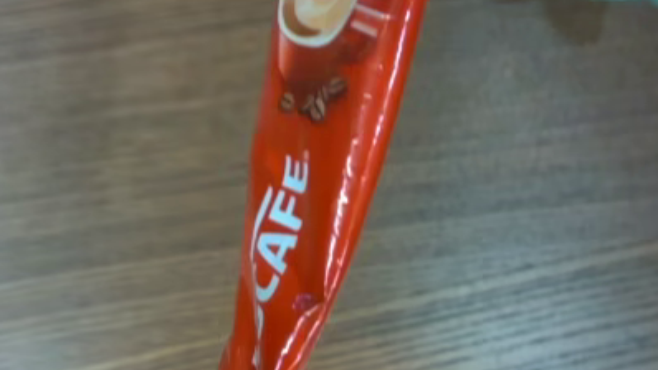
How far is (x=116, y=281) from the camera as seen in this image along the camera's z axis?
16.2cm

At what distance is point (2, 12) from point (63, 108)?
2.9cm

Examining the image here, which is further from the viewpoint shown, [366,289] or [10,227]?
[366,289]

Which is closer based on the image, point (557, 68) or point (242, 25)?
point (242, 25)

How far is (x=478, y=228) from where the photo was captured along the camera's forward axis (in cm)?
18.7

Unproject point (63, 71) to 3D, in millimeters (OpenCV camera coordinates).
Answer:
(-75, -32, 145)

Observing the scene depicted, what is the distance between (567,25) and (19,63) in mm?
164

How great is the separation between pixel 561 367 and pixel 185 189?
0.510 feet

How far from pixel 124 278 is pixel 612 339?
18.0cm

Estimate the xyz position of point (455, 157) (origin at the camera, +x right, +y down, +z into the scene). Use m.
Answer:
(0.040, -0.008, 0.179)

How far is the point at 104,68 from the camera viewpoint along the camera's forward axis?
14.8 cm

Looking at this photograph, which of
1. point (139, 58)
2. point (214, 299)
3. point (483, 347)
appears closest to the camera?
point (139, 58)

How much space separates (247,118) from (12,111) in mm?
67

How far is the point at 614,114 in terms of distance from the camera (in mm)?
189

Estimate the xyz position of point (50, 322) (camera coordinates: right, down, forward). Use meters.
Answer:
(-0.089, 0.044, 0.159)

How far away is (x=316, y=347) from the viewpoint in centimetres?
18.3

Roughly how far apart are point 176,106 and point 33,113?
4.0 centimetres

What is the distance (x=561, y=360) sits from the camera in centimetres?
20.9

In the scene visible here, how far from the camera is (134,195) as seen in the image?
15.7 centimetres

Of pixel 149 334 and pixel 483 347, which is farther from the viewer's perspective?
pixel 483 347

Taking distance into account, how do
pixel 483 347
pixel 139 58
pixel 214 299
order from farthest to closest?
pixel 483 347 → pixel 214 299 → pixel 139 58

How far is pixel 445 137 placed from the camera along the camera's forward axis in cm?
17.7

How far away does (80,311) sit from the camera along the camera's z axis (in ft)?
0.53
